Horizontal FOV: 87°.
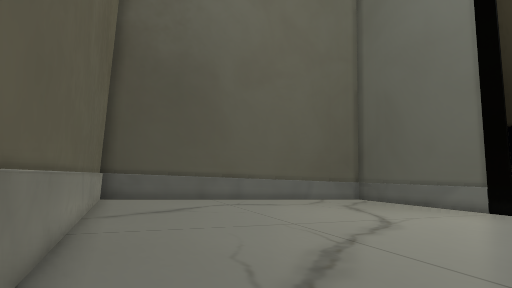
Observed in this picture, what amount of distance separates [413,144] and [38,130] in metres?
1.306

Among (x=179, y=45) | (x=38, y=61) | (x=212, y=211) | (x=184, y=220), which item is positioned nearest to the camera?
(x=38, y=61)

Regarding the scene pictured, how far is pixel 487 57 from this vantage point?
3.163 ft

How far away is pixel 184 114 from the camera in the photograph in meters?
1.078

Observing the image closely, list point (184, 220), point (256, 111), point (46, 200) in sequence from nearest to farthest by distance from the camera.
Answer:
point (46, 200) → point (184, 220) → point (256, 111)

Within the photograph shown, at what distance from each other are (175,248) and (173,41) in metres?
0.960

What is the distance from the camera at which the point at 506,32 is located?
0.966 m

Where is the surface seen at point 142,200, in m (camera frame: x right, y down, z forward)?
(-0.395, 0.197, 0.936)

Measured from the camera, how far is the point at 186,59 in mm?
1104

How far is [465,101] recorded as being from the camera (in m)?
1.024

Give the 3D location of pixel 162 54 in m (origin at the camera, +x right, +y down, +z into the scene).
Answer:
(-0.370, -0.354, 1.063)

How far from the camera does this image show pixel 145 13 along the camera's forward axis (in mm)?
1050

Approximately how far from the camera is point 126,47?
100.8 centimetres

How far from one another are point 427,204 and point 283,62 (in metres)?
0.890

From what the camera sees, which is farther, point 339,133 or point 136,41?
point 339,133

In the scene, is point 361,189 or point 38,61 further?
point 361,189

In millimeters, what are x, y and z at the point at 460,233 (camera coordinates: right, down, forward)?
(391, 171, 514)

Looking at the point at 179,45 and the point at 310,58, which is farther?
the point at 310,58

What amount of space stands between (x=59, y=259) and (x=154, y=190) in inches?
29.08

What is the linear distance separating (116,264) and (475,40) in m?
1.322

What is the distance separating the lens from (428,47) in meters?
1.173

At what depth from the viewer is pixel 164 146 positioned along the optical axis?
103.2 cm

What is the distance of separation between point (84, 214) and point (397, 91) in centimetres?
133.0
